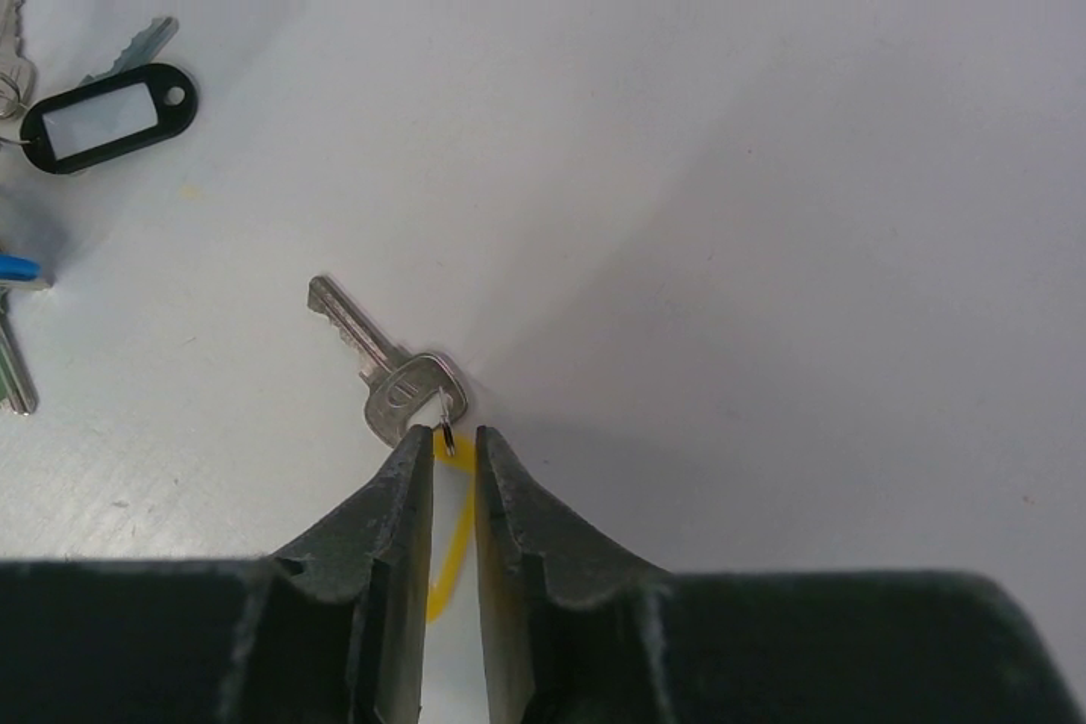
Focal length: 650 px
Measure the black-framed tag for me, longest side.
4.9 centimetres

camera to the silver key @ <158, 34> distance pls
18.2 centimetres

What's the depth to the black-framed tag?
17.8 centimetres

